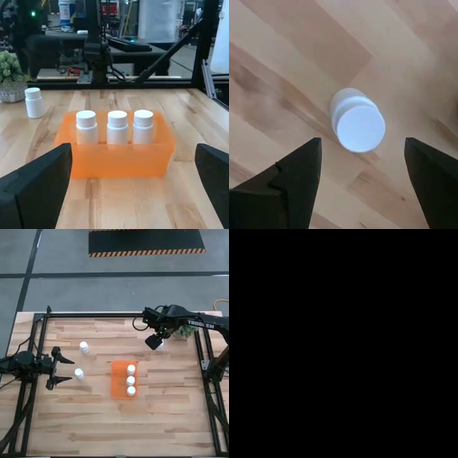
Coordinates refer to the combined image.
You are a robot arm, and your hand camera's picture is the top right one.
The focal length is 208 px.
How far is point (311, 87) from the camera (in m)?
0.21
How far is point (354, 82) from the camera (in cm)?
21.1
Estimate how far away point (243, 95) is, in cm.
20.2
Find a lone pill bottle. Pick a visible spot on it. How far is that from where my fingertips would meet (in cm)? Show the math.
Where the fingertips would meet: at (368, 149), depth: about 10.9 cm
Lone pill bottle: at (357, 124), depth: about 14.9 cm
Ahead = object depth - fingertip depth = 14.9 - 10.9 = 4.0 cm
Right of the fingertips: about -0.4 cm
Down from the fingertips: about -1.1 cm
Straight-line distance = sqrt(ahead^2 + right^2 + down^2) = sqrt(4.0^2 + (-0.4)^2 + (-1.1)^2) = 4.2 cm
